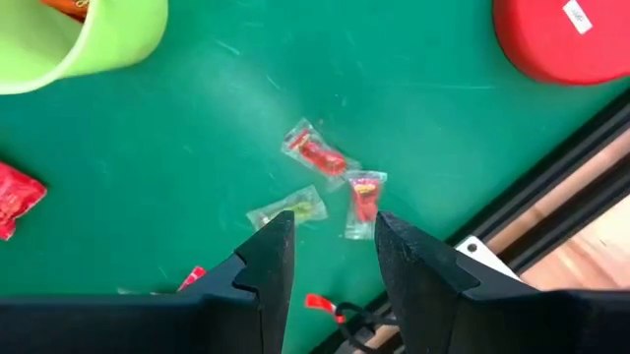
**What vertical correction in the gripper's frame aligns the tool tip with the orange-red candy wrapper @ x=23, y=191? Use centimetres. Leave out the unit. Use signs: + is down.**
+7.4

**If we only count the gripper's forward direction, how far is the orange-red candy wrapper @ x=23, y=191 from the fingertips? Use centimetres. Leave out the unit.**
20.4

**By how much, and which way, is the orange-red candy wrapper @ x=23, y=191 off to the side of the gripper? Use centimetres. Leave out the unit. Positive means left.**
+31.0

